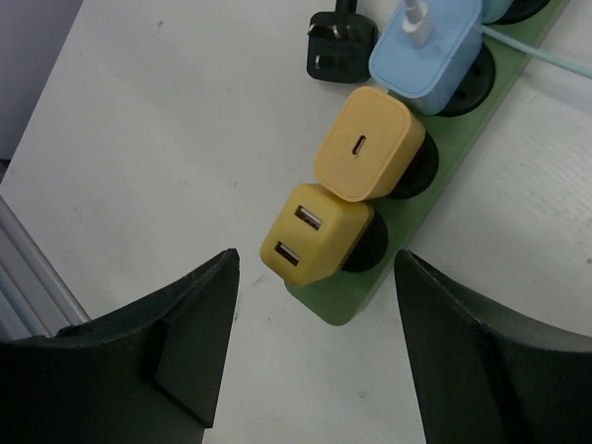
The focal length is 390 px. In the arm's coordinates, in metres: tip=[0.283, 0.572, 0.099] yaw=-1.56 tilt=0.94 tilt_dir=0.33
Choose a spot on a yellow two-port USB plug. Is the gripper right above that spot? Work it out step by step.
Yellow two-port USB plug: at (317, 235)
Going straight down, the gripper lands at: (323, 258)
Gap right in the image ≈ -0.002 m
Gap up in the image ≈ 0.009 m
Image right, in the arm's axes = (cos(yaw), sin(yaw)) = (cos(-1.56), sin(-1.56)) = (0.011, -1.000)
Image up, in the arm's axes = (-sin(yaw), cos(yaw)) = (1.000, 0.011)
Move = gap right · image right + gap up · image up = -0.002 · (0.011, -1.000) + 0.009 · (1.000, 0.011) = (0.009, 0.002) m
Goal = tip + move = (0.283, 0.572) + (0.009, 0.002) = (0.292, 0.574) m
Length of the move = √(0.009² + 0.002²) = 0.009 m
Lined up (within 0.02 m)? 0.009 < 0.02, so yes
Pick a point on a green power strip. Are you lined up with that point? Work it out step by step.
Green power strip: at (450, 158)
Going straight down, the gripper lands at: (323, 258)
Gap right in the image ≈ 0.044 m
Gap up in the image ≈ 0.044 m
Image right, in the arm's axes = (cos(yaw), sin(yaw)) = (cos(-1.56), sin(-1.56)) = (0.011, -1.000)
Image up, in the arm's axes = (-sin(yaw), cos(yaw)) = (1.000, 0.011)
Move = gap right · image right + gap up · image up = 0.044 · (0.011, -1.000) + 0.044 · (1.000, 0.011) = (0.044, -0.044) m
Goal = tip + move = (0.283, 0.572) + (0.044, -0.044) = (0.327, 0.528) m
Length of the move = √(0.044² + (-0.044)²) = 0.062 m
Lined up (within 0.02 m)? 0.062 ≥ 0.02, so no
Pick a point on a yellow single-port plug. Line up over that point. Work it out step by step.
Yellow single-port plug: at (370, 156)
Going straight down, the gripper lands at: (323, 258)
Gap right in the image ≈ 0.019 m
Gap up in the image ≈ 0.040 m
Image right, in the arm's axes = (cos(yaw), sin(yaw)) = (cos(-1.56), sin(-1.56)) = (0.011, -1.000)
Image up, in the arm's axes = (-sin(yaw), cos(yaw)) = (1.000, 0.011)
Move = gap right · image right + gap up · image up = 0.019 · (0.011, -1.000) + 0.040 · (1.000, 0.011) = (0.040, -0.019) m
Goal = tip + move = (0.283, 0.572) + (0.040, -0.019) = (0.323, 0.553) m
Length of the move = √(0.040² + (-0.019)²) = 0.044 m
Already lined up (within 0.02 m)? 0.044 ≥ 0.02, so no
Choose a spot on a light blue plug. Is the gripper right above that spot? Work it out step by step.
Light blue plug: at (427, 38)
Going straight down, the gripper lands at: (323, 258)
Gap right in the image ≈ 0.042 m
Gap up in the image ≈ 0.079 m
Image right, in the arm's axes = (cos(yaw), sin(yaw)) = (cos(-1.56), sin(-1.56)) = (0.011, -1.000)
Image up, in the arm's axes = (-sin(yaw), cos(yaw)) = (1.000, 0.011)
Move = gap right · image right + gap up · image up = 0.042 · (0.011, -1.000) + 0.079 · (1.000, 0.011) = (0.079, -0.041) m
Goal = tip + move = (0.283, 0.572) + (0.079, -0.041) = (0.362, 0.531) m
Length of the move = √(0.079² + (-0.041)²) = 0.089 m
Lined up (within 0.02 m)? 0.089 ≥ 0.02, so no
